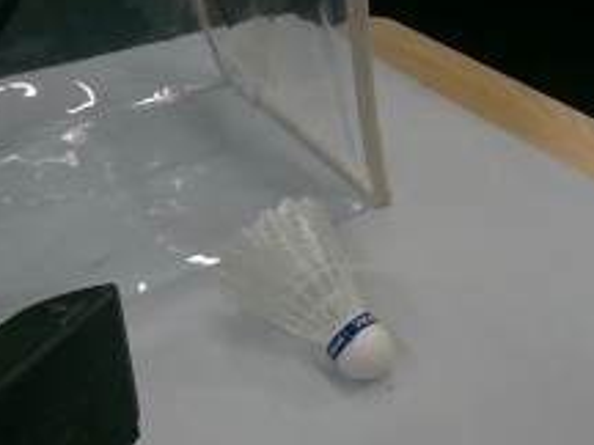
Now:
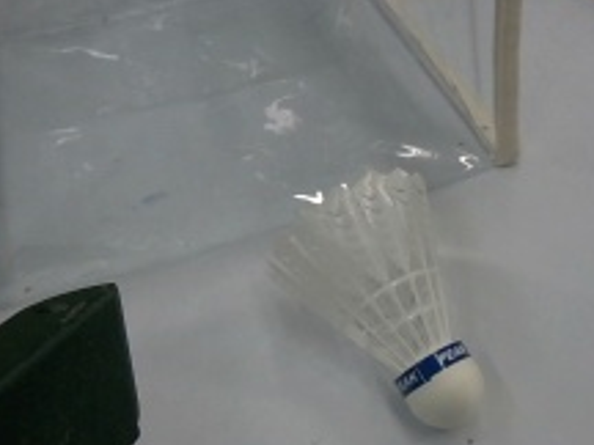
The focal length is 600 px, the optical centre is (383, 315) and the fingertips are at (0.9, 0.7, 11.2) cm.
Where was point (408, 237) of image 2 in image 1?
[320, 242]
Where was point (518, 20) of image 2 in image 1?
[374, 99]
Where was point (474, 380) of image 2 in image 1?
[385, 340]
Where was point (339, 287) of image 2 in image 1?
[275, 282]
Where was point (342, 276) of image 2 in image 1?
[277, 273]
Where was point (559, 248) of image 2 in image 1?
[433, 255]
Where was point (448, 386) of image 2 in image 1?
[366, 344]
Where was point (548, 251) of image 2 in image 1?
[425, 258]
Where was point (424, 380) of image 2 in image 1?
[348, 341]
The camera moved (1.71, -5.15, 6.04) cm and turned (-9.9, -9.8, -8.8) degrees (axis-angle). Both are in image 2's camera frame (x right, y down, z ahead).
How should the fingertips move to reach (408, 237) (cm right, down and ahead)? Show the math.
Match in image 1: (320, 242)
Lens distortion: small
With the camera's turn undone = (320, 242) rotated by (9.9, 9.8, 8.8) degrees = (443, 133)
Parallax in y = 133 - 237 = -104 px
Pixels from centre = 133 - 315 = -182 px
Depth = (focal length * move down - pixels from centre * move ahead) / parallax = (600 * (-5.15) - (-182) * 6.04) / (-104) = (-3090 - (-1099.28)) / (-104) = -1990.72 / (-104) = 19.1 cm
Right of the camera = (x - centre x) * depth / focal length = (408 - 383) * 19.1 / 600 = 0.8 cm
Down from the camera = (y - centre y) * depth / focal length = (237 - 315) * 19.1 / 600 = -2.5 cm
Offset = (right, down, depth) - fingertips = (0.8, -2.5, 19.1) - (0.9, 0.7, 11.2) = (-0.1, -3.2, 7.9) cm
If I closed now, would that point be between the fingertips? no
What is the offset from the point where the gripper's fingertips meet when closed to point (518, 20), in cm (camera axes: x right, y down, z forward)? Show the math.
Match in image 1: (374, 99)
Lens distortion: small
With the camera's turn undone = (374, 99) rotated by (9.9, 9.8, 8.8) degrees = (526, -23)
Parallax in y = -23 - 20 = -43 px
Pixels from centre = -23 - 315 = -338 px
Depth = (focal length * move down - pixels from centre * move ahead) / parallax = (600 * (-5.15) - (-338) * 6.04) / (-43) = (-3090 - (-2041.52)) / (-43) = -1048.48 / (-43) = 24.4 cm
Right of the camera = (x - centre x) * depth / focal length = (518 - 383) * 24.4 / 600 = 5.5 cm
Down from the camera = (y - centre y) * depth / focal length = (20 - 315) * 24.4 / 600 = -12.0 cm
Offset = (right, down, depth) - fingertips = (5.5, -12.0, 24.4) - (0.9, 0.7, 11.2) = (4.6, -12.7, 13.2) cm
If I closed now, would that point be between the fingertips? no
